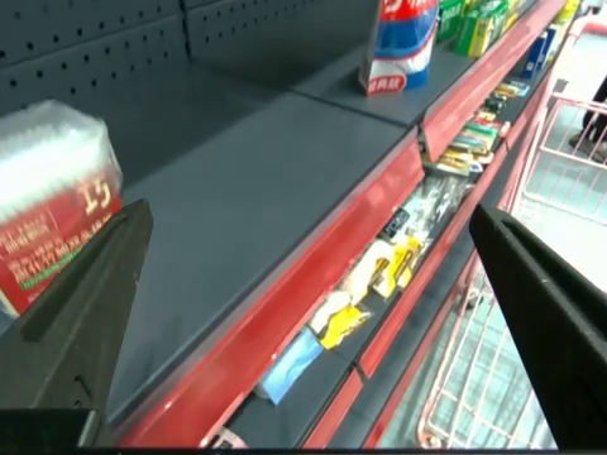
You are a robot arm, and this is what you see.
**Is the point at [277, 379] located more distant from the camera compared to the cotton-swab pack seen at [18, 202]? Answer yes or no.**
yes

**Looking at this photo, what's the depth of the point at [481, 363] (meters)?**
1.232 meters

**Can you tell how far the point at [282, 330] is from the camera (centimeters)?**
25.5 centimeters

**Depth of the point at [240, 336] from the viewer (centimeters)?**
22.9 centimeters

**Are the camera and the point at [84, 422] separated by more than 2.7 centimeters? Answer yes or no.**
yes

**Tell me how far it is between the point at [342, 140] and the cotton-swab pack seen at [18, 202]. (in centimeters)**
25.5 centimeters

